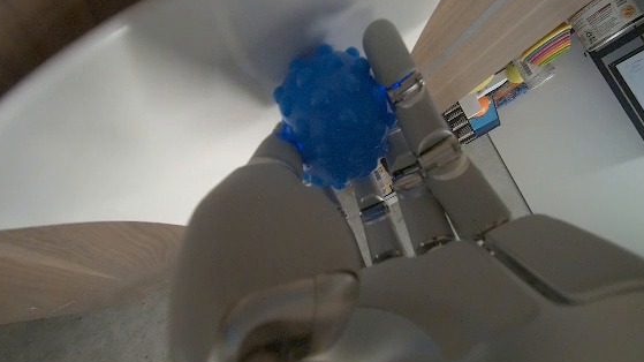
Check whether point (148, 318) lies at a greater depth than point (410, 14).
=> Yes.
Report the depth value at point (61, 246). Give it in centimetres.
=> From the viewpoint of this photo, point (61, 246) is 20.2 cm away.
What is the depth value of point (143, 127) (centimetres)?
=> The range from the camera to point (143, 127) is 10.4 cm.
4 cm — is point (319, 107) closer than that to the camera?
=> No.
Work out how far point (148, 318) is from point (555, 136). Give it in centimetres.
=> The estimated distance from point (555, 136) to point (148, 318) is 248.4 cm.
